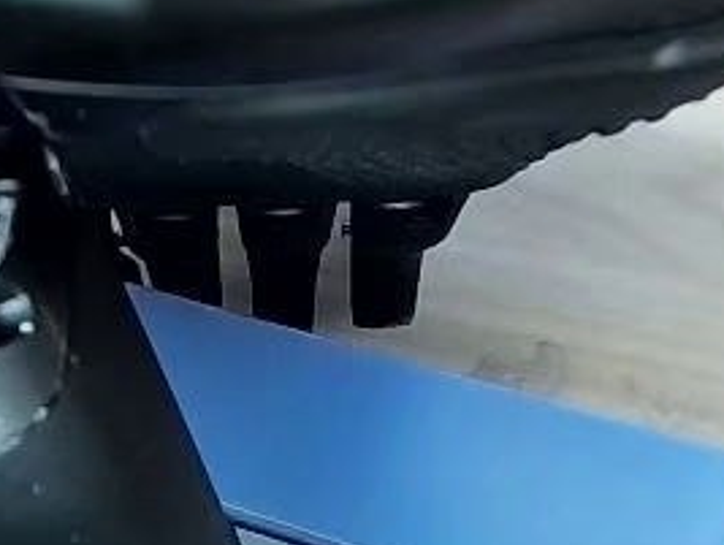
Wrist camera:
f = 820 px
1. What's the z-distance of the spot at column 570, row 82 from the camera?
62 millimeters
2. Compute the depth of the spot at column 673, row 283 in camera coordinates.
142 millimeters
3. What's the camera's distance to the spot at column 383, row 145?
67 millimeters
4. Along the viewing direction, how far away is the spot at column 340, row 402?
103 millimeters
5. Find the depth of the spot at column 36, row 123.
59 millimeters
